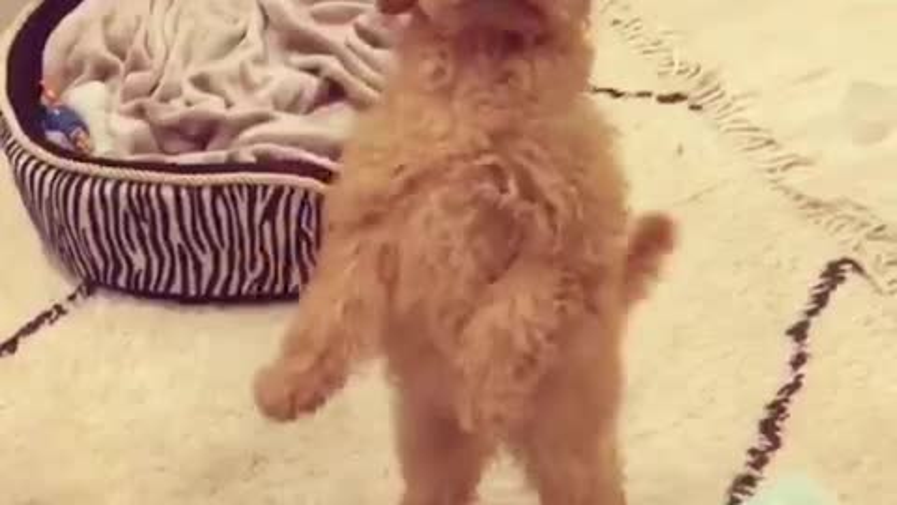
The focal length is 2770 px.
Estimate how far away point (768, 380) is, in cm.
269.8
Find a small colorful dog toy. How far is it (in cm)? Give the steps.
Location: (64, 122)
Endpoints: (42, 85), (92, 152)
Size in pixels = √((92 − 42)² + (152 − 85)²) = 84 px
Actual size ≈ 9.0 cm
Depth = focal length × actual size ÷ size in pixels = 2770 × 9.0 ÷ 84 = 296.8 cm
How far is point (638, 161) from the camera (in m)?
3.042
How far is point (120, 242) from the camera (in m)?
2.830
